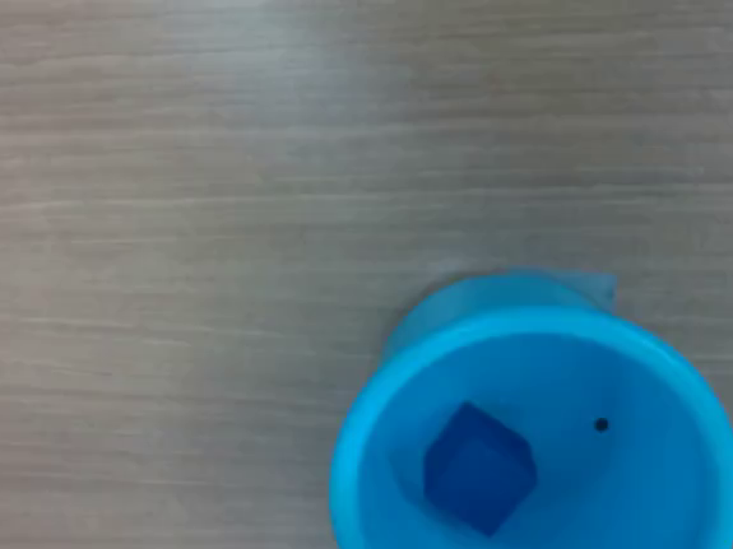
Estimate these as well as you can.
<question>Toward which side of the frame must the blue cup be moved to get to the dark blue cube @ <479, 468>? Pick left or right.
[A] left
[B] right</question>
<answer>A</answer>
<question>Would you say the dark blue cube @ <479, 468> is narrower than 20 mm?
[A] Yes
[B] No</question>
<answer>B</answer>
